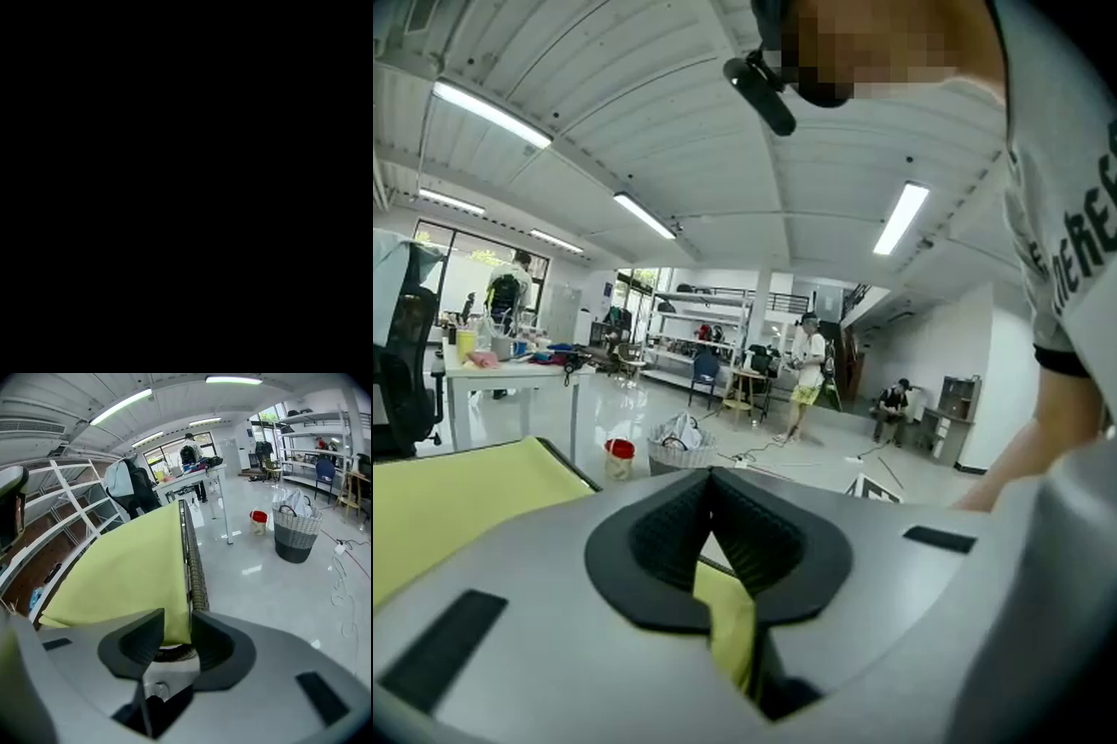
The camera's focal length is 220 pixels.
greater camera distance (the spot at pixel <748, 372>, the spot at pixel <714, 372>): The spot at pixel <714, 372>.
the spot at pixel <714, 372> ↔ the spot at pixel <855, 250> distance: 2.96 m.
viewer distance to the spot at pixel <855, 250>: 3.03 m.
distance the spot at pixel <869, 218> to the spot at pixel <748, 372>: 2.46 m.
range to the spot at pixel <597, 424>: 1.80 m.
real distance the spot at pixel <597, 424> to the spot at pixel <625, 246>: 3.94 m.
